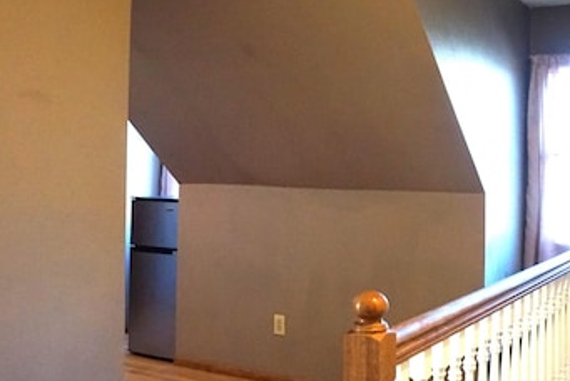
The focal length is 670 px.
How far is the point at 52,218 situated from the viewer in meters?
2.37

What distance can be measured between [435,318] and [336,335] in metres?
2.35

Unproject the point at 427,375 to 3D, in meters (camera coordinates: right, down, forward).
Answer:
(0.34, 0.44, 1.60)

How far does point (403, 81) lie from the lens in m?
3.04

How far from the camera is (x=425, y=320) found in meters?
1.57

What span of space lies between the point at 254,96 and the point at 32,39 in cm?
146

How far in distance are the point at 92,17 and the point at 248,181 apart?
6.18 feet

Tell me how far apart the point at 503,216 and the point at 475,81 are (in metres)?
0.83

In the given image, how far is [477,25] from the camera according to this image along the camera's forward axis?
10.7 feet

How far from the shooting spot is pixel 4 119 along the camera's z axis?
2215mm

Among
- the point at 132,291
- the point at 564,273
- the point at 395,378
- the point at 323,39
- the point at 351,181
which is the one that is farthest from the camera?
the point at 132,291

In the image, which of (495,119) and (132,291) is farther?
(132,291)

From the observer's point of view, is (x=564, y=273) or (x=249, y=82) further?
(x=249, y=82)

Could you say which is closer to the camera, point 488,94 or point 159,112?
point 488,94

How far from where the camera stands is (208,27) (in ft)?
10.9

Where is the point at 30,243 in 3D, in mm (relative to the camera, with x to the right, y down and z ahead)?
(-818, 167, 2318)

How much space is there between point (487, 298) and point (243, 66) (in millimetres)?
2000

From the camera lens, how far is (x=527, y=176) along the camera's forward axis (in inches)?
152

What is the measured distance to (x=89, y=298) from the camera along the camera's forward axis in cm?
251

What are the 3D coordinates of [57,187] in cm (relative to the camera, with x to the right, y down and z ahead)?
(-76, -1, 238)

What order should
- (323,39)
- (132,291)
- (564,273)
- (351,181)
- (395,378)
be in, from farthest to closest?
1. (132,291)
2. (351,181)
3. (323,39)
4. (564,273)
5. (395,378)

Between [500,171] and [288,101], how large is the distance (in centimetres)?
121

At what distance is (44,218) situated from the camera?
2345mm
